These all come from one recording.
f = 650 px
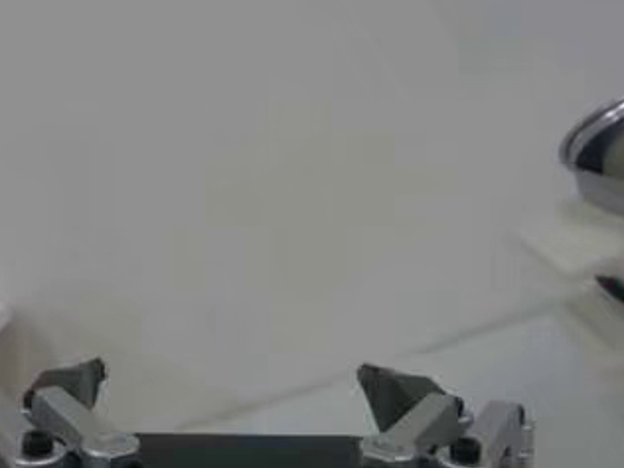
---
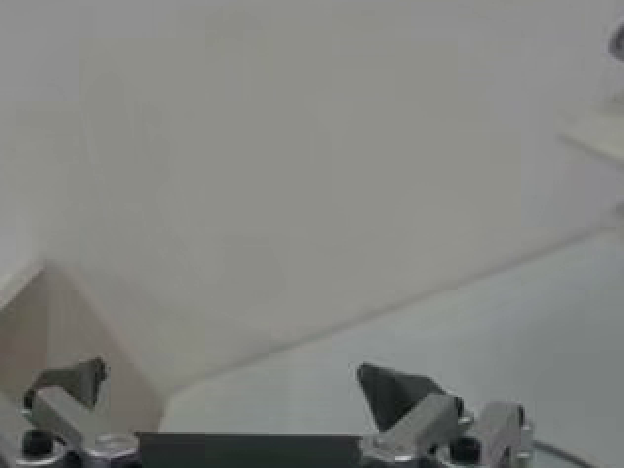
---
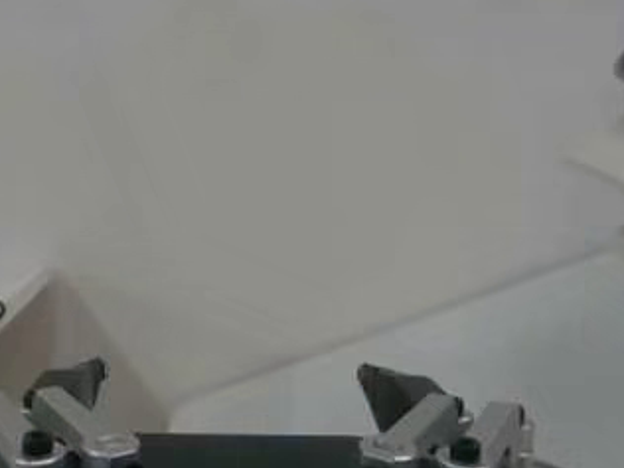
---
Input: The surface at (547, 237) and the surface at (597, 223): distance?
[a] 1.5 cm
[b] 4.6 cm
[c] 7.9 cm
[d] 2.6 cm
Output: b
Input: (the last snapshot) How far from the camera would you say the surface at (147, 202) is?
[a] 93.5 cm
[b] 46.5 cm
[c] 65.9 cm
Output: c
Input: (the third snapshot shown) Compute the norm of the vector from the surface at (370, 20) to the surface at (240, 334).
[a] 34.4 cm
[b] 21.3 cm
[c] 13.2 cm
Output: a
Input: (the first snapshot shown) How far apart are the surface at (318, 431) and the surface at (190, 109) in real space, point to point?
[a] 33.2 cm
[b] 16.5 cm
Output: a
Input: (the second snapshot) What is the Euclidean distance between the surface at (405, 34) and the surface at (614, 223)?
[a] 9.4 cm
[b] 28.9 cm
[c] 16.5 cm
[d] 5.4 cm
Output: b
